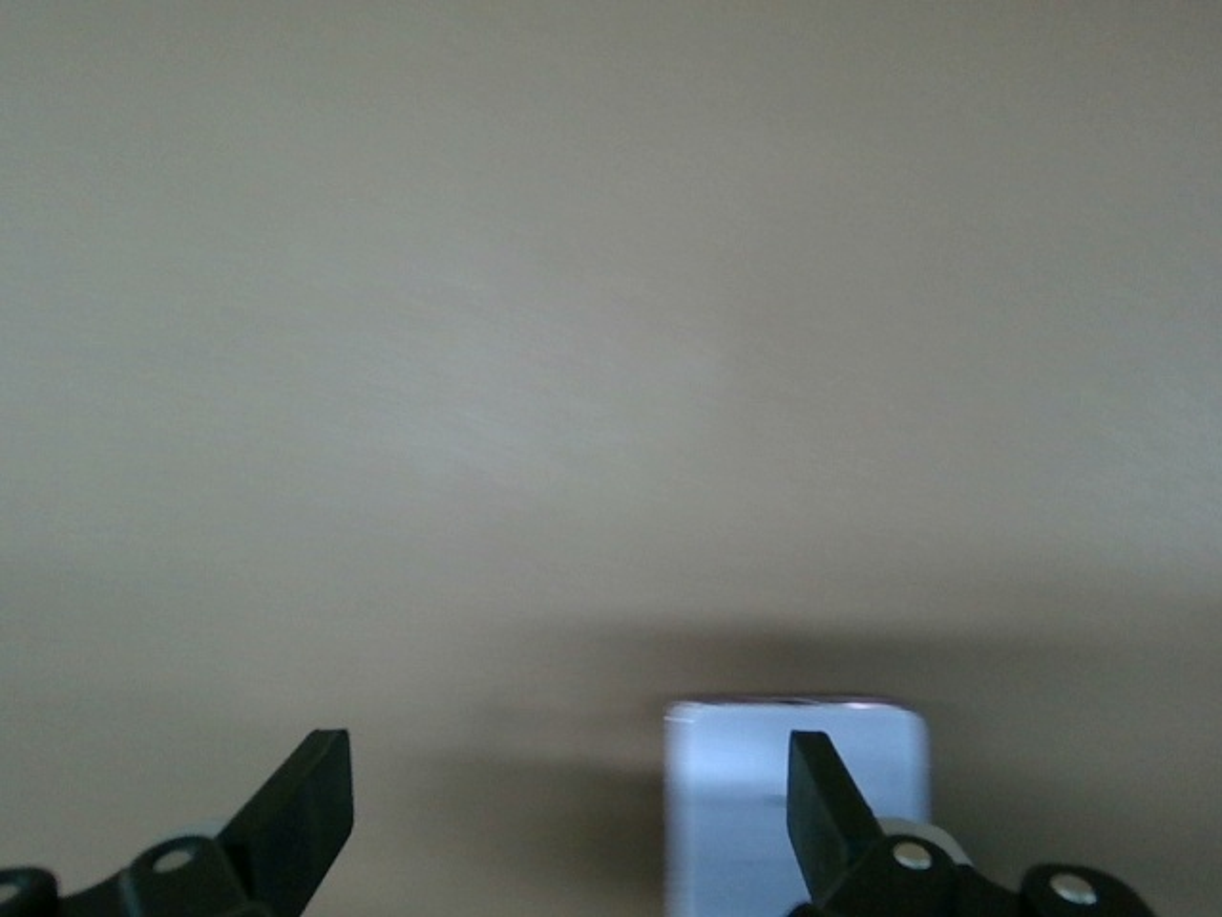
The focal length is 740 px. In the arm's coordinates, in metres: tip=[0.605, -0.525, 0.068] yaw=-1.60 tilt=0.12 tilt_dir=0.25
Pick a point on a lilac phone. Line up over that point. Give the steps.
Lilac phone: at (736, 803)
Where the gripper would land: (594, 663)
Gap right in the picture ≈ 0.041 m
Gap up in the picture ≈ -0.028 m
Picture right, in the arm's axes = (cos(yaw), sin(yaw)) = (cos(-1.60), sin(-1.60)) = (-0.029, -1.000)
Picture up, in the arm's axes = (-sin(yaw), cos(yaw)) = (1.000, -0.029)
Move = gap right · picture right + gap up · picture up = 0.041 · (-0.029, -1.000) + (-0.028) · (1.000, -0.029) = (-0.029, -0.040) m
Goal = tip + move = (0.605, -0.525) + (-0.029, -0.040) = (0.576, -0.565) m
Distance to move = √((-0.029)² + (-0.040)²) = 0.049 m
Already lined up (within 0.02 m)? 0.049 ≥ 0.02, so no
